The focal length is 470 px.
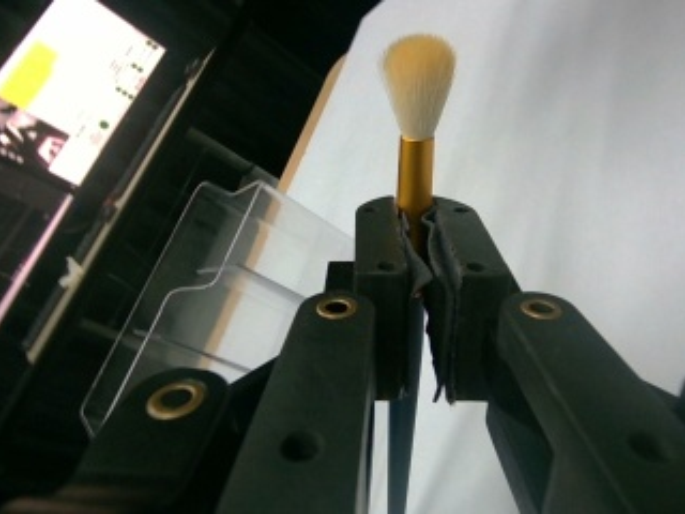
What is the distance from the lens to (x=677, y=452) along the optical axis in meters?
0.05

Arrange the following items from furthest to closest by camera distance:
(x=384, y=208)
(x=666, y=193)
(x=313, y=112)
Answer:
(x=313, y=112), (x=666, y=193), (x=384, y=208)

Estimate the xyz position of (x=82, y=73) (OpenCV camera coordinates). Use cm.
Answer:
(-84.9, -60.1, 159.1)

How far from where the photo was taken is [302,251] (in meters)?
0.23

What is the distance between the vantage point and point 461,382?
0.09 metres

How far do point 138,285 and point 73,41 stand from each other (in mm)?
826

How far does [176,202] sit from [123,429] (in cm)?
186.7

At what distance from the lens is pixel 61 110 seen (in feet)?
5.08

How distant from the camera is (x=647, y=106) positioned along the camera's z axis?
0.17m

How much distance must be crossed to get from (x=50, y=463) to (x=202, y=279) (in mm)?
1459

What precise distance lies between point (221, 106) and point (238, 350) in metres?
2.24

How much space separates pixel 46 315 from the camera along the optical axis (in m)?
1.26

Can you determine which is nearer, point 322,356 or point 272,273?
point 322,356

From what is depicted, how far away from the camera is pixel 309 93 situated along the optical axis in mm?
2563

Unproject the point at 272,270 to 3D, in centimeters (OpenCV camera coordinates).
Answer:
(-3.2, 0.7, 22.3)

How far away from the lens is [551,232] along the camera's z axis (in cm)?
18.4

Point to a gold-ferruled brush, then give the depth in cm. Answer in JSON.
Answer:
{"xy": [416, 118], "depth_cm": 9.7}

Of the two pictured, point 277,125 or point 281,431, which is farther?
point 277,125
